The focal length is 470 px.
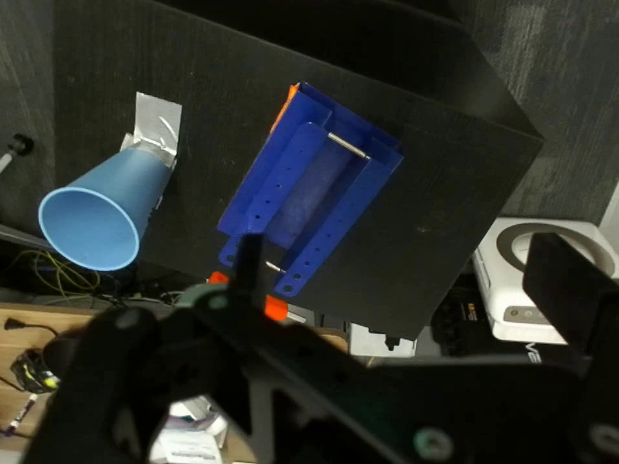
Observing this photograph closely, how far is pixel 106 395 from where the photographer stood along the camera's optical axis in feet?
0.274

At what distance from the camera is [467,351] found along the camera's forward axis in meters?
1.454

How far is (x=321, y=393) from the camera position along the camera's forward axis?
7.9cm

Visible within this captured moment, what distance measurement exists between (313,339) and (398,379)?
19mm

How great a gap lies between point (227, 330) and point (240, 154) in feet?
1.640

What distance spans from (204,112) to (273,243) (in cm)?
18.3

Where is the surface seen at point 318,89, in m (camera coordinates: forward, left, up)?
(0.528, -0.011, 0.159)

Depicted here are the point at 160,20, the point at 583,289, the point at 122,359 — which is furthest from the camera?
the point at 160,20

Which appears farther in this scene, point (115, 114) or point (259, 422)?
point (115, 114)

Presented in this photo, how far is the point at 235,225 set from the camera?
59.0cm

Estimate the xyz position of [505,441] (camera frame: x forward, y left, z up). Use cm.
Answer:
(7.5, -3.2, -3.4)

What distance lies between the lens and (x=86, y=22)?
53.0 centimetres

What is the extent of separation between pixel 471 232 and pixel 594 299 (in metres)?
0.506

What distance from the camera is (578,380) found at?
82mm

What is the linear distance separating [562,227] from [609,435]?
1.753 metres

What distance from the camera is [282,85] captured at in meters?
0.531

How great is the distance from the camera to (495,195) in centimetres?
57.7

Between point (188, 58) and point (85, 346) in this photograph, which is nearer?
point (85, 346)

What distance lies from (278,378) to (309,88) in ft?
1.552

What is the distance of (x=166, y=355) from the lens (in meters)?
0.109

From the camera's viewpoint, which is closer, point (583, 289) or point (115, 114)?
point (583, 289)

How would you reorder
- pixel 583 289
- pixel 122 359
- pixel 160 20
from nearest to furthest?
pixel 122 359 < pixel 583 289 < pixel 160 20

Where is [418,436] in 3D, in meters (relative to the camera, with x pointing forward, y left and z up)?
(0.067, -0.016, -0.029)
